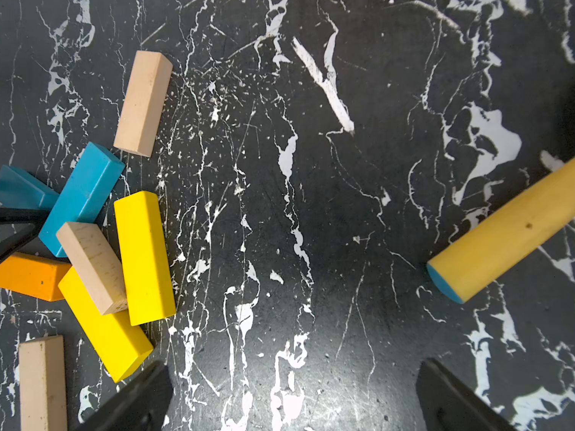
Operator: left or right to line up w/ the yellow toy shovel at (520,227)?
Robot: right
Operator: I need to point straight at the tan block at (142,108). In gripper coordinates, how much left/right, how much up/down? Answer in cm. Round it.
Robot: 12 cm to the left and 8 cm up
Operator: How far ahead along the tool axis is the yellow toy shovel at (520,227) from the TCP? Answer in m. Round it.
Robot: approximately 0.05 m
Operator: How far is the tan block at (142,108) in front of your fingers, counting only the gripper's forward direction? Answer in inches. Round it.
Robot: approximately 6 in
